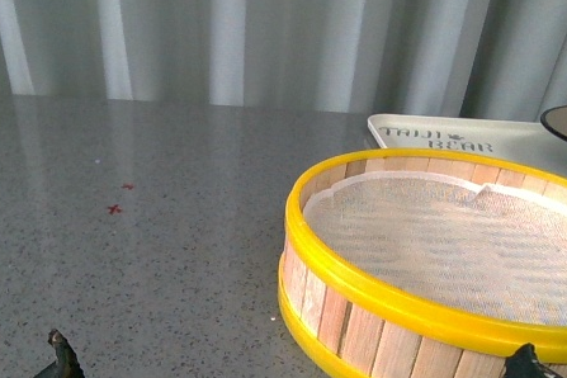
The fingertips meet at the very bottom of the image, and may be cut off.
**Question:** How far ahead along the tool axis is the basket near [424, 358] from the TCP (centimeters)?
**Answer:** 9.9

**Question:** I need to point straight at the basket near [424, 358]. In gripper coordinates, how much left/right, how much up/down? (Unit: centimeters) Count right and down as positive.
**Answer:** (+7.3, +8.1)

